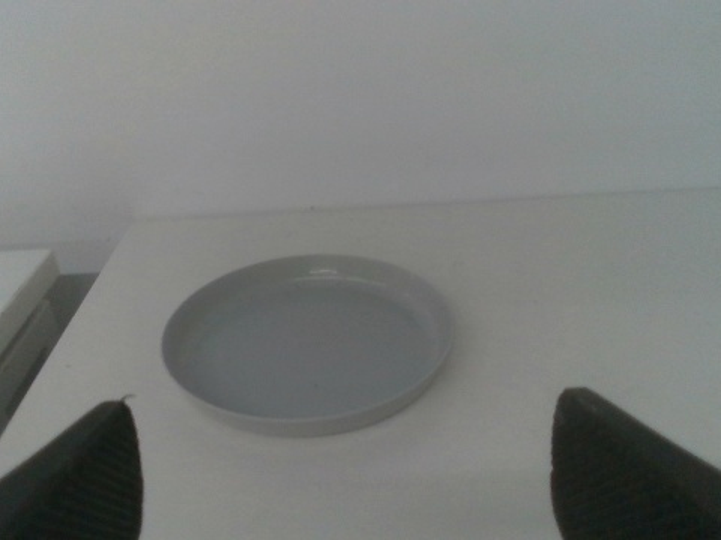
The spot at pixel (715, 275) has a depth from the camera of 0.498 m.
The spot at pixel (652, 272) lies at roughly 0.507 m from the camera.
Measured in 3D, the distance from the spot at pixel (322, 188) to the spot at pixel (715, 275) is 0.330 m.
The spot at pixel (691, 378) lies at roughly 0.397 m from the camera.
